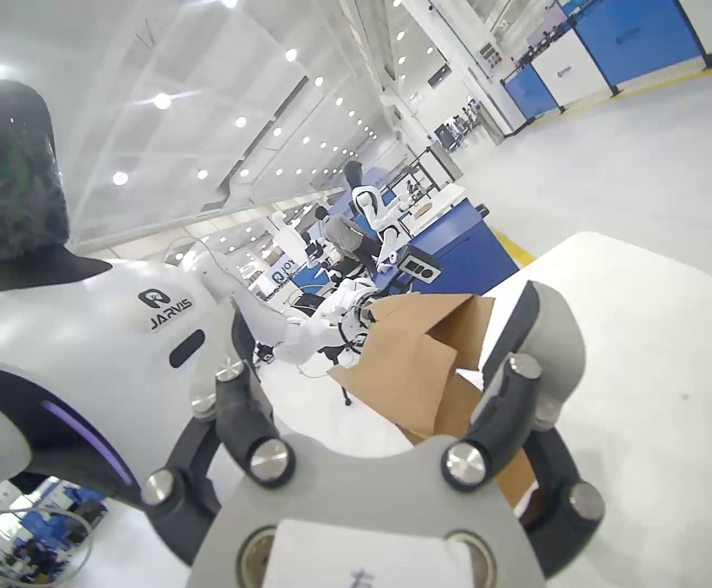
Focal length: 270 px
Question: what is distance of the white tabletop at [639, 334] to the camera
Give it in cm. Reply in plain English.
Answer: Its depth is about 41.3 cm.

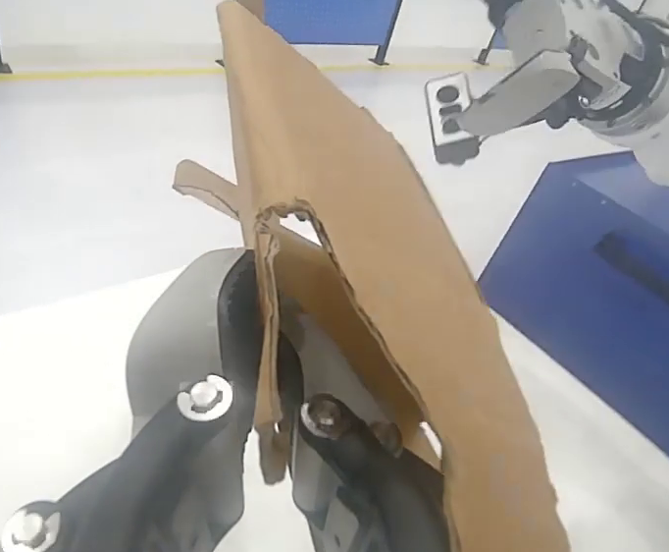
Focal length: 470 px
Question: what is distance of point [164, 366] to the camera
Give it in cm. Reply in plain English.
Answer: Its depth is about 9.9 cm.

